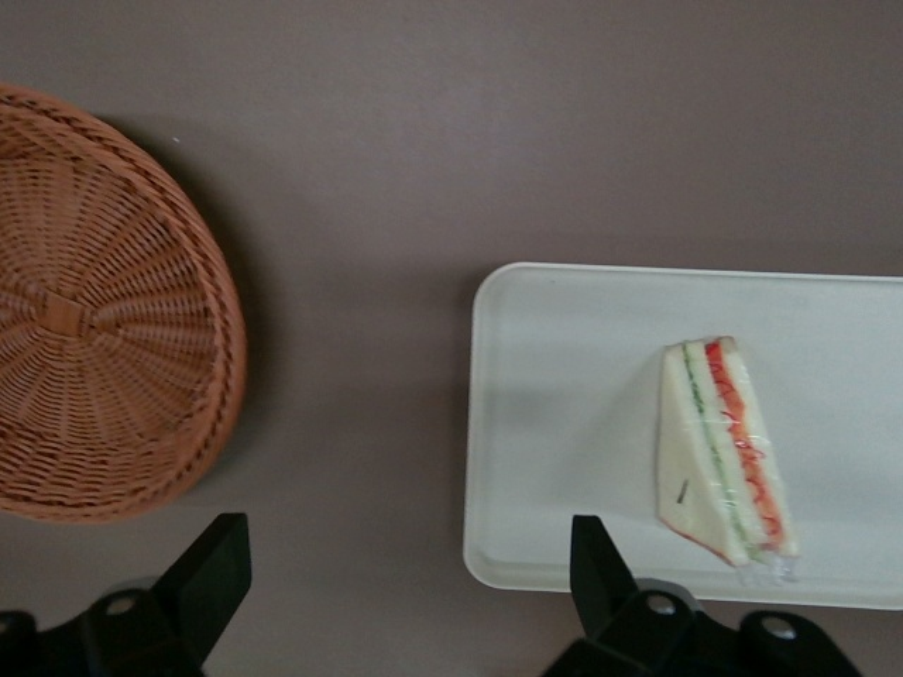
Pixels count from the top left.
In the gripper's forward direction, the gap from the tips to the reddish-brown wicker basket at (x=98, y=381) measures 0.24 meters.
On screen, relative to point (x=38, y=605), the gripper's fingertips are higher.
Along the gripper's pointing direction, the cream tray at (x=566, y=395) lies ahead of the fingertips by 0.24 meters.
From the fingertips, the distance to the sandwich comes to 0.26 meters.
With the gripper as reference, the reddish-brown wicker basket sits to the left.
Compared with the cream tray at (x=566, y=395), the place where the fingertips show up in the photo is lower.
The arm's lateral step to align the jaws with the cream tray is 0.10 meters right.
